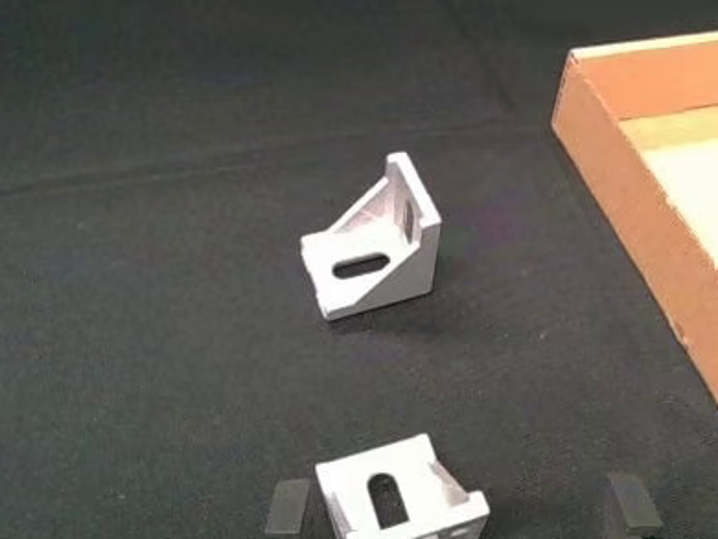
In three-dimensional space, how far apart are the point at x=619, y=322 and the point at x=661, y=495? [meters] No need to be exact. around 0.06 m
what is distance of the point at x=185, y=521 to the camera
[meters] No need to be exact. around 0.22 m
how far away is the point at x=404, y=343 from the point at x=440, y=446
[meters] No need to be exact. around 0.04 m
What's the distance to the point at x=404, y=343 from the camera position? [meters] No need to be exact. around 0.25 m
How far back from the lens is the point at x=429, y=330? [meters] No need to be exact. around 0.26 m
